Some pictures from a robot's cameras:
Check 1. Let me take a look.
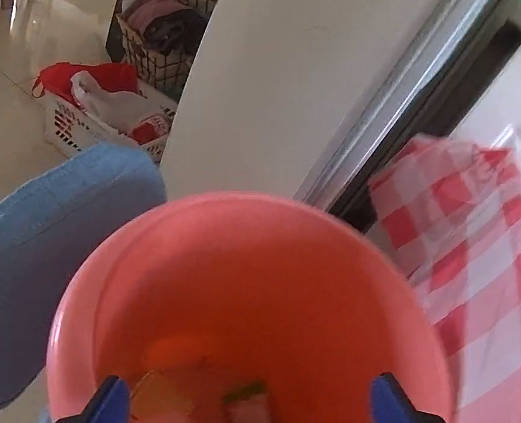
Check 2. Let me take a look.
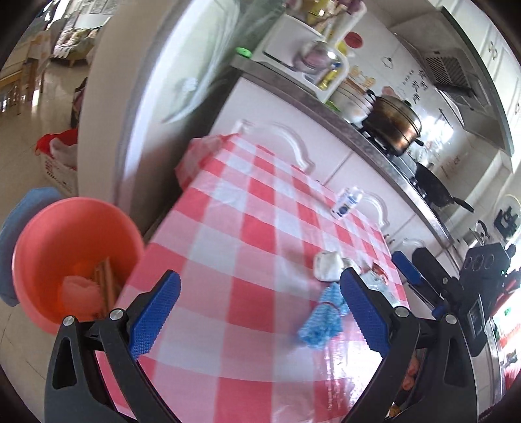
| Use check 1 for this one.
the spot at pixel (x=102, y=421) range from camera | 80 millimeters. |
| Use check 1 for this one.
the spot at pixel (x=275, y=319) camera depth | 298 millimeters. |
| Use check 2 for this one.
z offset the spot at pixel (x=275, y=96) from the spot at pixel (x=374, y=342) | 431 millimeters. |
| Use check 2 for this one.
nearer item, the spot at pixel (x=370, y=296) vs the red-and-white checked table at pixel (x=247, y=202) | The spot at pixel (x=370, y=296). |
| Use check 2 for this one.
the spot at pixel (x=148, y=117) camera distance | 289 millimeters. |
